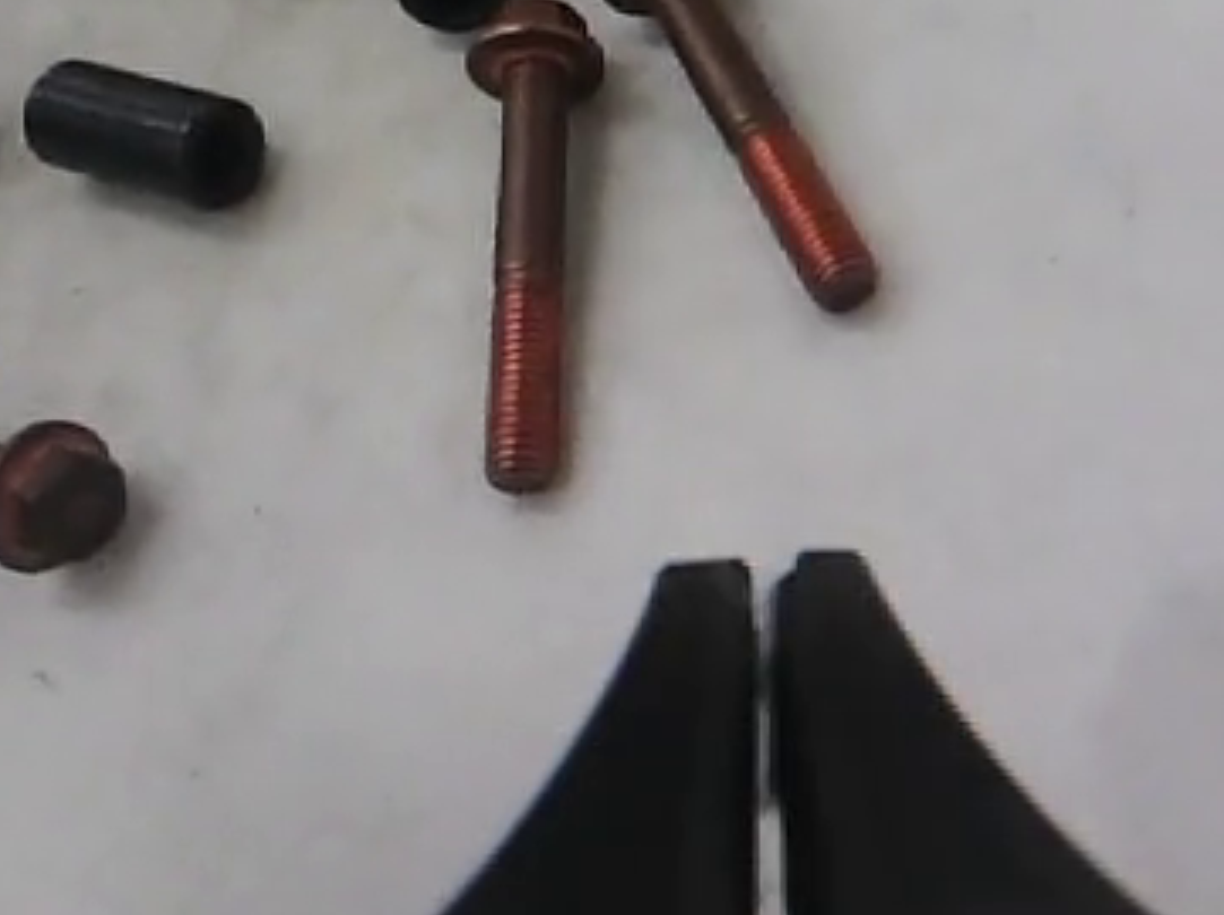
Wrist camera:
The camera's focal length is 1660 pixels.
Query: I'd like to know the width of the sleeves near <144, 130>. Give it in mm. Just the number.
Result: 17
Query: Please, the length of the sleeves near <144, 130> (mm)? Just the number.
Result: 38
